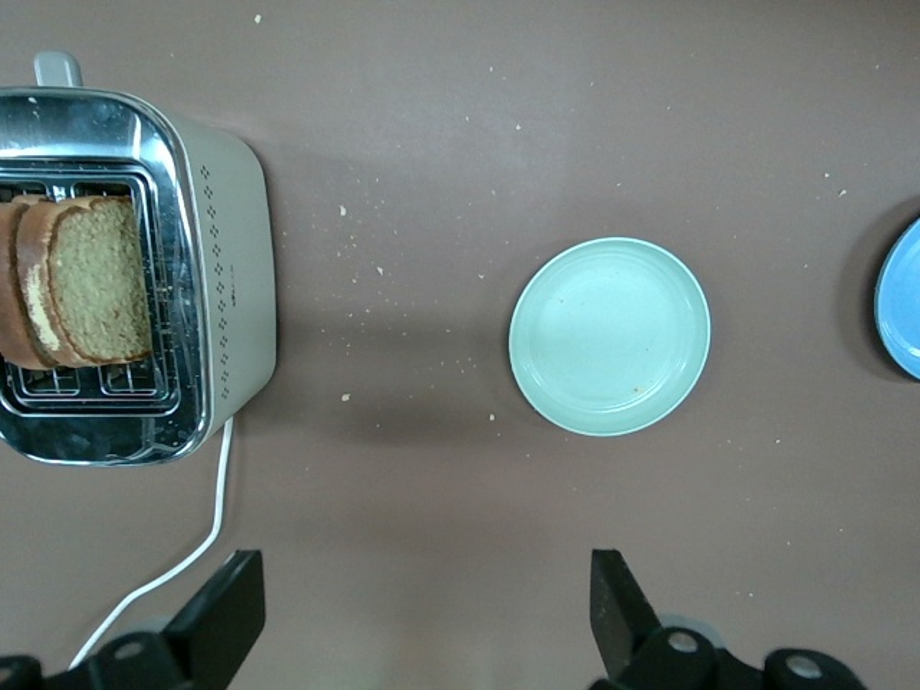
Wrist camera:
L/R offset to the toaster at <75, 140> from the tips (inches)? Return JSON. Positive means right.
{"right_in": -9.0}
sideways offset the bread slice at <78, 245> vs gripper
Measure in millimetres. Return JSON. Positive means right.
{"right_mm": -221}
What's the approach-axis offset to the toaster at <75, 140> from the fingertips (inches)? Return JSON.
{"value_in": 7.4}
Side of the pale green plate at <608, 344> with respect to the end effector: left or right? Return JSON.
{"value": "right"}
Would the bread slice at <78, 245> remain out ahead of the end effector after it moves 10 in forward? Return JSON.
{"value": false}
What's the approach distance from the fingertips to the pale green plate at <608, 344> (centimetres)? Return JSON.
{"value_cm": 40.4}
